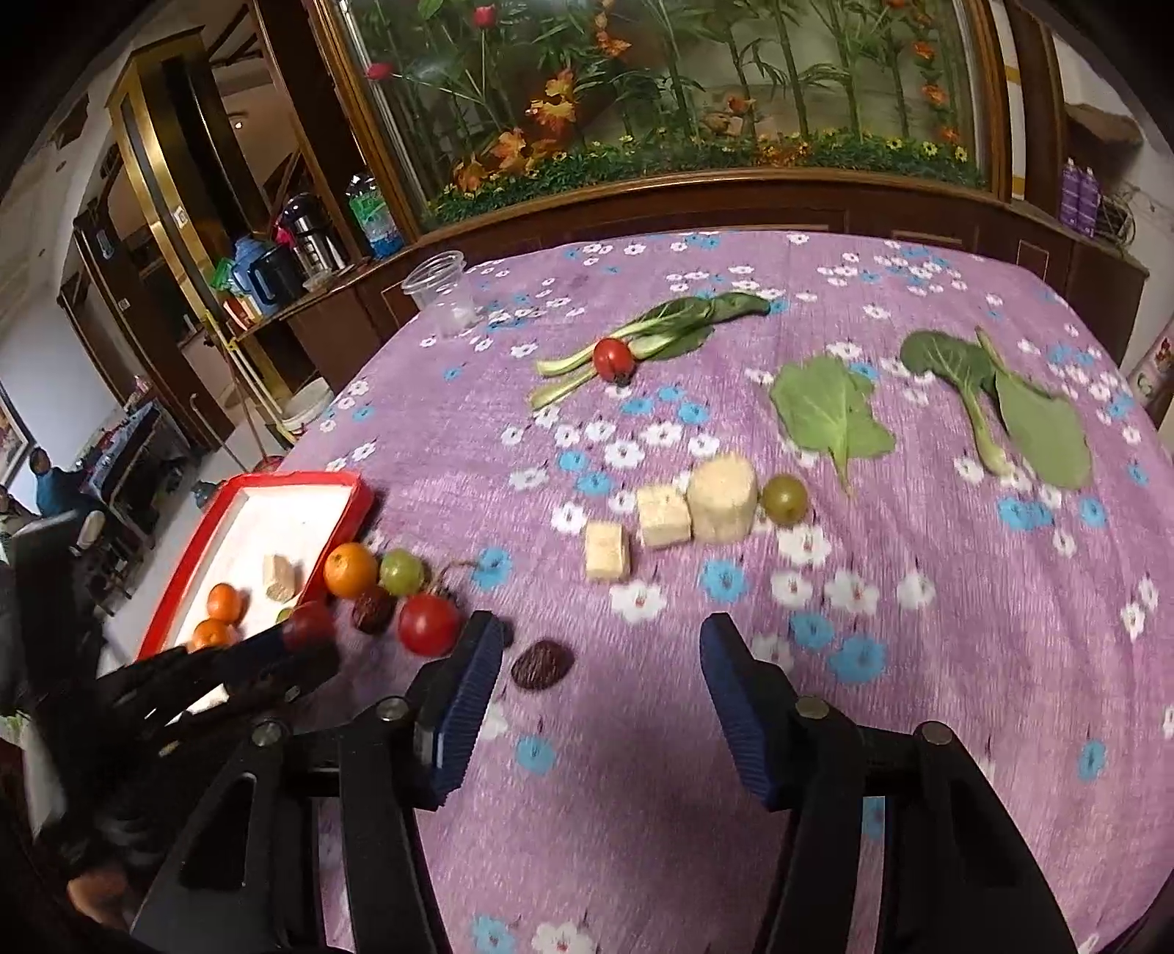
Of the pale cut block at pixel (723, 488) and the green fruit at pixel (784, 494), the narrower object in reality is the green fruit.
To reach the horizontal middle of the picture, the green fruit at pixel (784, 494) must slide left.
the depth move for the purple flowered cloth at pixel (633, 862) to reach the pale cut block at pixel (723, 488), relative to the camera, is farther
the depth move for the purple flowered cloth at pixel (633, 862) to reach the green fruit at pixel (784, 494), relative to the camera, is farther
